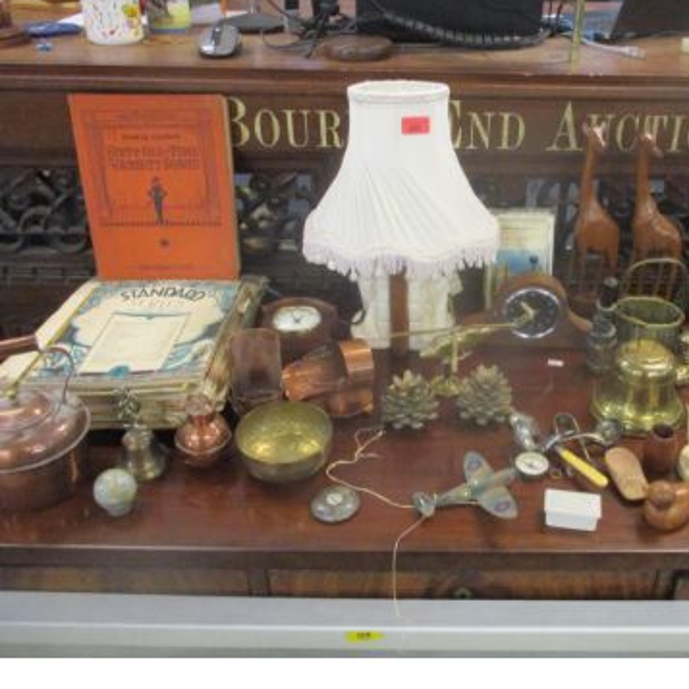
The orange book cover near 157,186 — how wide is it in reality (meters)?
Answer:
0.255
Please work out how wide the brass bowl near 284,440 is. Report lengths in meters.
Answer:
0.137
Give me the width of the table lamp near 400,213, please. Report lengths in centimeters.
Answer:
26.1
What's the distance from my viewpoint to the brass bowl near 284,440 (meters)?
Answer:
1.642
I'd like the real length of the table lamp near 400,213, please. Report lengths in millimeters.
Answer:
395
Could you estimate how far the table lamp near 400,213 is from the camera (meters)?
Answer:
1.616
